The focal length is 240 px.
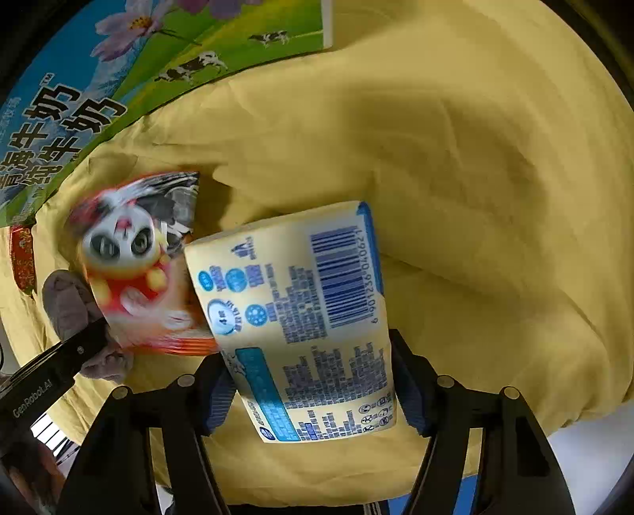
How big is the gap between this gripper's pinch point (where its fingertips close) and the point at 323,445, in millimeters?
92

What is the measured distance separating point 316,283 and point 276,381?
0.139ft

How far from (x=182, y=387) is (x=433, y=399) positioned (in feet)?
0.28

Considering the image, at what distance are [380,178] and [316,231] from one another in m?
0.05

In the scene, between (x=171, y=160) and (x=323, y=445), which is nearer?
(x=171, y=160)

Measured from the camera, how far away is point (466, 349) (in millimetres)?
118

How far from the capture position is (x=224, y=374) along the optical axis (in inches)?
3.36

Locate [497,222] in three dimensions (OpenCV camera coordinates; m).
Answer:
(0.095, -0.024, 0.100)

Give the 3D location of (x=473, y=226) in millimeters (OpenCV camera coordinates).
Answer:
(79, -21, 103)

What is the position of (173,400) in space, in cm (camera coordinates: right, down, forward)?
(-4.7, 4.4, 6.2)

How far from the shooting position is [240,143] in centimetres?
10.5

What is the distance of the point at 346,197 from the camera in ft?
0.35

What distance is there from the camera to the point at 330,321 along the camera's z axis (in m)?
0.08

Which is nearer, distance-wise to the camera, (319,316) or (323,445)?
(319,316)

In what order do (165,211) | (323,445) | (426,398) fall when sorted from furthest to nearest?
(323,445)
(165,211)
(426,398)

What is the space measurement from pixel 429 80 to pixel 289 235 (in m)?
0.11

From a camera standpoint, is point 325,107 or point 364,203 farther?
point 325,107

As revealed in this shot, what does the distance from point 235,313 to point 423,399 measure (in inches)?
2.76

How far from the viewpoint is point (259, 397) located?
0.09 meters

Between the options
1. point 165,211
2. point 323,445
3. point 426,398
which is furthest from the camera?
point 323,445

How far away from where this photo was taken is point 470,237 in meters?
0.10

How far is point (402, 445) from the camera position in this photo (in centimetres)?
13.8

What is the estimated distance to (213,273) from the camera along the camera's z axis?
7.7cm

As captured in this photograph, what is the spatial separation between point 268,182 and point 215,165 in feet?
0.10

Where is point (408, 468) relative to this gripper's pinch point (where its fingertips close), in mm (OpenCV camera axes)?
(78, 135, 15)

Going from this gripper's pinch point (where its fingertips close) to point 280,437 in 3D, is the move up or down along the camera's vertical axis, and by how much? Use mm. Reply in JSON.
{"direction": "down", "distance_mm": 45}

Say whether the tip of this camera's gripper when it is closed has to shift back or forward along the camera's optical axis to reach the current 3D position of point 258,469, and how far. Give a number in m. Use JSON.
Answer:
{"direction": "forward", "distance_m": 0.027}
